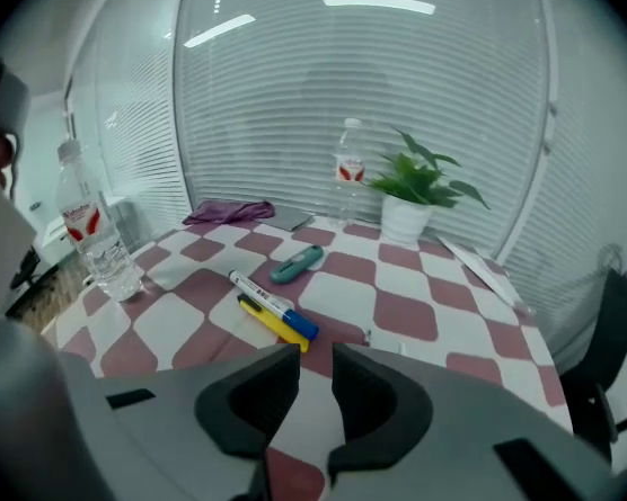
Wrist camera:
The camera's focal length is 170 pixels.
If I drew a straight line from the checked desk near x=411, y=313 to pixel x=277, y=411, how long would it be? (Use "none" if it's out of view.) Just about 19.0 cm.
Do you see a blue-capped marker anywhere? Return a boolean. True
